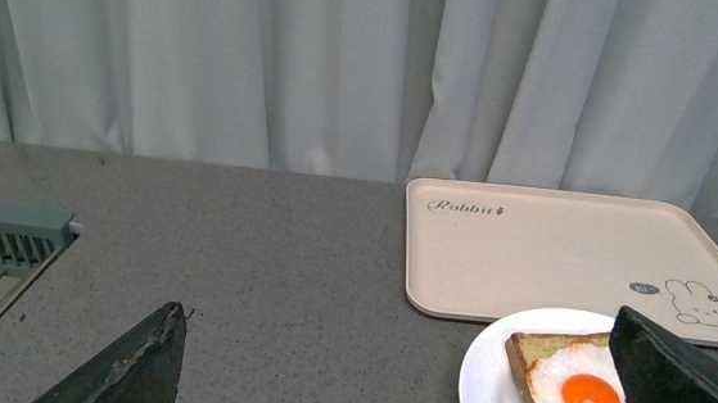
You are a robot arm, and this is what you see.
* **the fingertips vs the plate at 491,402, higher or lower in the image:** higher
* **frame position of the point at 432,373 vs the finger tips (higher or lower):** lower
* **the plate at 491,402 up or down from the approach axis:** down
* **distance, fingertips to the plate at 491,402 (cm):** 33.1
